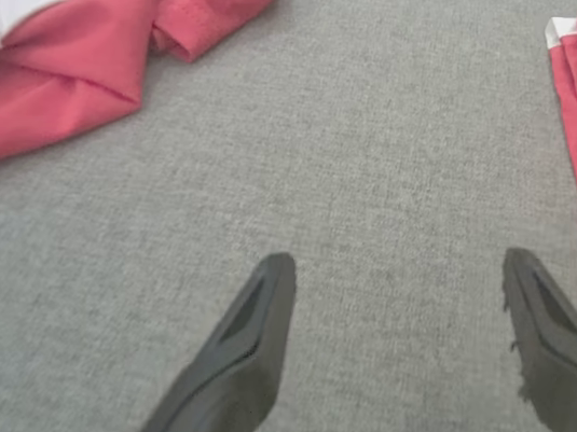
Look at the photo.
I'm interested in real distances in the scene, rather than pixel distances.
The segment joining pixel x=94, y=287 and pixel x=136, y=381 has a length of 3.2 cm.
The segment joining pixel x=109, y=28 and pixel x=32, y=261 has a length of 8.7 cm.
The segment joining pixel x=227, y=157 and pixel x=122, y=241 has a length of 4.3 cm.
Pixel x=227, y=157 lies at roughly 18.7 cm from the camera.
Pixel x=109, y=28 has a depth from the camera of 20.1 cm.
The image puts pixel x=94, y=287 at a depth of 16.0 cm.
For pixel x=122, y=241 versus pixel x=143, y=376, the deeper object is pixel x=122, y=241.
